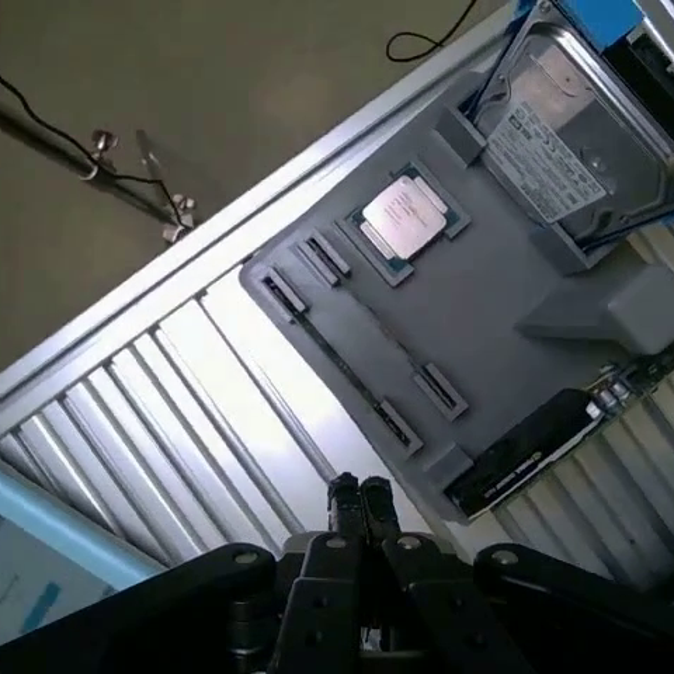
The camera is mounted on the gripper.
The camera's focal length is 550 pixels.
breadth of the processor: 5 cm
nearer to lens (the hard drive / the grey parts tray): the hard drive
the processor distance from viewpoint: 34 cm
